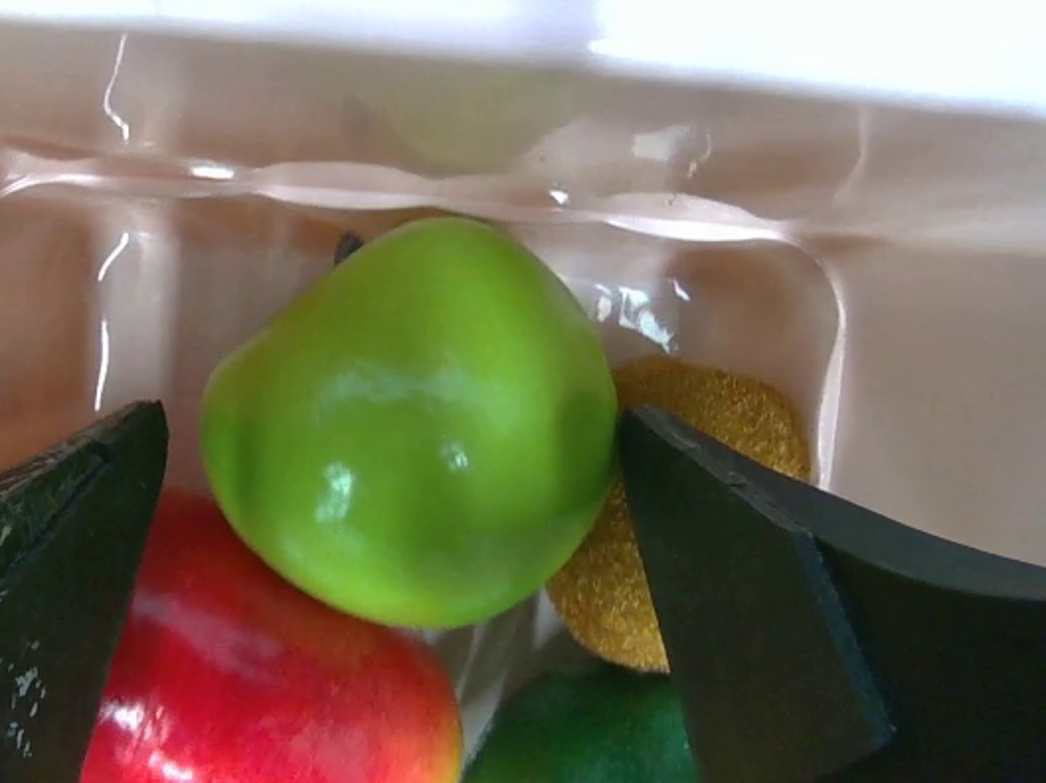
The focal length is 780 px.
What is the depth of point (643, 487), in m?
0.133
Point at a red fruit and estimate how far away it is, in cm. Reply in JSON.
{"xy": [275, 685], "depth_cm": 14.5}
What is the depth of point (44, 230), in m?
0.179
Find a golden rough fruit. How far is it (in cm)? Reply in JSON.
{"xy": [613, 596], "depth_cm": 16.0}
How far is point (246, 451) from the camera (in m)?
0.134
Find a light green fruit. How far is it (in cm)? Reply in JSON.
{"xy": [412, 418], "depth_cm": 12.4}
